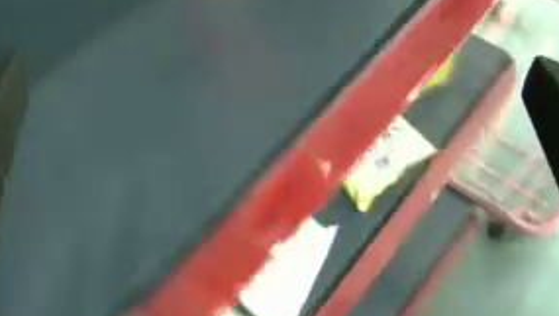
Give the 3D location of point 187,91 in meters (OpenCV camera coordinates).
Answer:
(-0.053, -0.038, 0.362)

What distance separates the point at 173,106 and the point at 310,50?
87mm

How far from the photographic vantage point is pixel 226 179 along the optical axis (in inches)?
12.97

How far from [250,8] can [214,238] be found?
0.155 m

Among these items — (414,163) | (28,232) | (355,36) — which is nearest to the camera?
(28,232)

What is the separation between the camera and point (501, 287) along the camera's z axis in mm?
1295

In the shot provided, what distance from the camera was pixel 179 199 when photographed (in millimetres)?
324

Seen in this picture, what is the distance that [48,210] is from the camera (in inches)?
12.69

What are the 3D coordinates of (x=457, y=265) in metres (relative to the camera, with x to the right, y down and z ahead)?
(0.346, 0.210, 1.306)

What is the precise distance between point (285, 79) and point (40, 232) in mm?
155

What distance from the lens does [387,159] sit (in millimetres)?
801

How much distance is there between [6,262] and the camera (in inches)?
12.13

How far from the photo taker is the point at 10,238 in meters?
0.315

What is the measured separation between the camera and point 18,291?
30.0 cm

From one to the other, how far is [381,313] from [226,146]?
34.49 inches

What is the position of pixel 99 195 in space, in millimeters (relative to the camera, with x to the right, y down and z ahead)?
(-94, 19, 327)

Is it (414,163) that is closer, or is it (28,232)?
(28,232)

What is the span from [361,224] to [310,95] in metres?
0.443

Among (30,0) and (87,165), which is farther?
(30,0)

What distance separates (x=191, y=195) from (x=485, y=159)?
1137 millimetres

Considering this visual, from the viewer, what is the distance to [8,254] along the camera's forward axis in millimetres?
310

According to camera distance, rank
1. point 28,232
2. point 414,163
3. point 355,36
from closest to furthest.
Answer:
point 28,232
point 355,36
point 414,163

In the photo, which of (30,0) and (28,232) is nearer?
(28,232)
